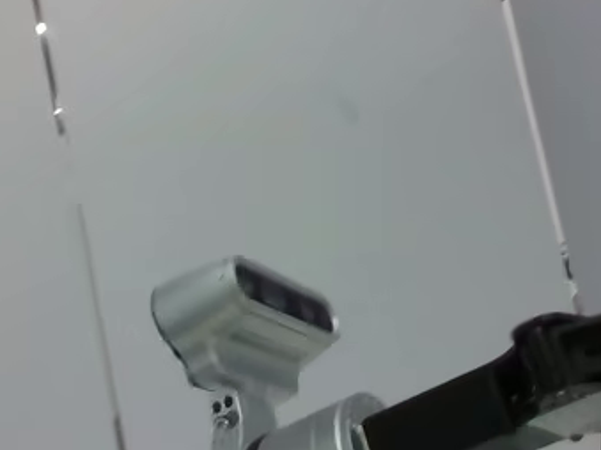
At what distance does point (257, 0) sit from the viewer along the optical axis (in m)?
0.894

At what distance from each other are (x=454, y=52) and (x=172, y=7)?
0.804 ft

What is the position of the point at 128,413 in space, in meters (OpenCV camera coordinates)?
(-0.133, 0.147, 0.837)

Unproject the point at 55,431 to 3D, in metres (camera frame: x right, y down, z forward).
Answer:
(-0.186, 0.157, 0.823)

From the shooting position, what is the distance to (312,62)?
899 mm

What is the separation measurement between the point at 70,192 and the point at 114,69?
105 mm

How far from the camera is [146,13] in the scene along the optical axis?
0.873 metres

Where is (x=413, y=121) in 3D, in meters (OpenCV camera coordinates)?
(0.097, -0.089, 0.914)

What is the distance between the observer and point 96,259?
0.844 meters

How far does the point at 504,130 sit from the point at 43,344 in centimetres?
42.7

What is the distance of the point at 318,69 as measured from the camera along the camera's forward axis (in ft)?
2.950

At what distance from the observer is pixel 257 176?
0.879 m

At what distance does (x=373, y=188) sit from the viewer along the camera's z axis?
2.950ft

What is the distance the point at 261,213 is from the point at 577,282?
28.1 centimetres

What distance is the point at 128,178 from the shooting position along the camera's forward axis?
0.856 metres

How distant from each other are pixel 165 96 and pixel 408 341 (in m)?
0.284

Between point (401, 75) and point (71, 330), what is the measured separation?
0.346 metres

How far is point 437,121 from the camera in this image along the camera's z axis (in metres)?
0.919
